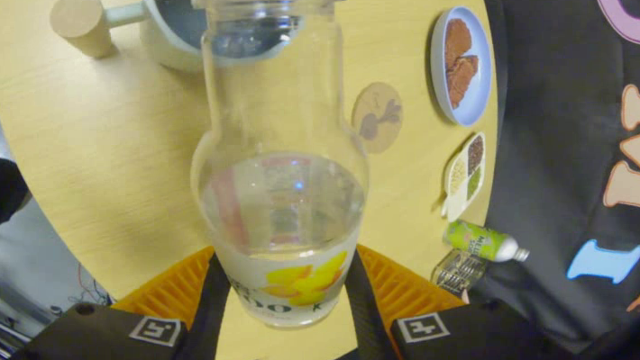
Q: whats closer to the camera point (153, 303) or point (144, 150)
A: point (153, 303)
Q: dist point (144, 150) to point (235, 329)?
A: 277 mm
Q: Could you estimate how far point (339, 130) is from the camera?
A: 89 mm
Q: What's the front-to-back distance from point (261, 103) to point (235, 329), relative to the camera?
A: 247 mm
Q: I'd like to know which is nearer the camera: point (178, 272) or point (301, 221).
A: point (301, 221)
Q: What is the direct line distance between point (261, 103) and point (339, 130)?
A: 27 mm
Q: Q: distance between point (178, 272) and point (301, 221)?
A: 73 mm
